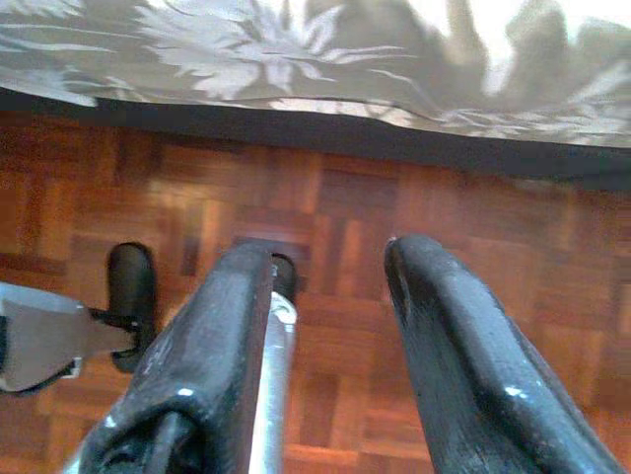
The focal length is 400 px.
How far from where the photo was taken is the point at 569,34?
25.8 cm

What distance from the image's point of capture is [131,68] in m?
0.357

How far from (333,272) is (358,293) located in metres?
0.058

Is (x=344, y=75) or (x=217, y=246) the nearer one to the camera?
(x=344, y=75)

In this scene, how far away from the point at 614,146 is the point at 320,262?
0.433 metres

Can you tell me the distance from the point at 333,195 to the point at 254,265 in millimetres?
602

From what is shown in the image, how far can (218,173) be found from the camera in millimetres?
671

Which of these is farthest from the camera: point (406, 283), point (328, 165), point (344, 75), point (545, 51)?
point (328, 165)

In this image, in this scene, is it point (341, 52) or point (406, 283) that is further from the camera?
point (341, 52)

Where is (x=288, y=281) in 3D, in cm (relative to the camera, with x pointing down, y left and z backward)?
(8.1, 3.9, -64.9)

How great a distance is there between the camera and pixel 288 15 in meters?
0.262

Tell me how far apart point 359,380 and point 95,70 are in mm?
605

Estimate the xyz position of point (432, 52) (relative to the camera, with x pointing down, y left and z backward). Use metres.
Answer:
(-0.129, -0.086, -0.279)

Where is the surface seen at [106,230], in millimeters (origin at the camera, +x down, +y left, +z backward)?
(-3, 352, -673)

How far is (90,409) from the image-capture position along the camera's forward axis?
2.241ft

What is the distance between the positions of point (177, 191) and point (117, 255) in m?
0.147

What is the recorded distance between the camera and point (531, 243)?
0.684 meters

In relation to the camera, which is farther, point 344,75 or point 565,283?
point 565,283

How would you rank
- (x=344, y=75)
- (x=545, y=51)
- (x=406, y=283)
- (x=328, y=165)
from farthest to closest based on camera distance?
(x=328, y=165) > (x=344, y=75) > (x=545, y=51) > (x=406, y=283)

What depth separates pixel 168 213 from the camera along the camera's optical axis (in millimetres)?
673

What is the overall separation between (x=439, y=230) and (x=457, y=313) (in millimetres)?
647

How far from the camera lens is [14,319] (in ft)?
1.148

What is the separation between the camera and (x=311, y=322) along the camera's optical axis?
0.688m
